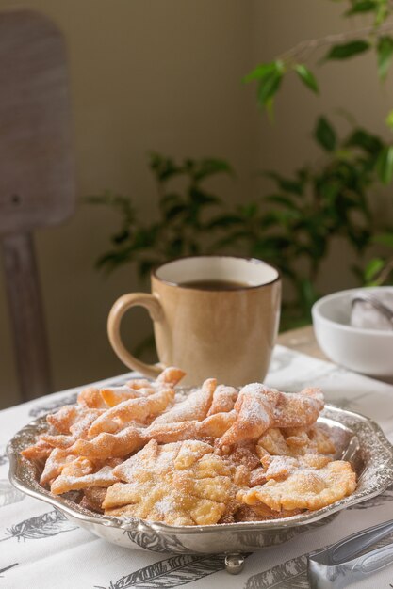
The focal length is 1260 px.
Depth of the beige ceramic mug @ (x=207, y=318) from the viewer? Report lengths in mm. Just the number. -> 859
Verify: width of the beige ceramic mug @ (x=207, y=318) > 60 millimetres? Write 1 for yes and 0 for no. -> 1
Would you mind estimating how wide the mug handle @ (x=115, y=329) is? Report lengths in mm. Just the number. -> 39
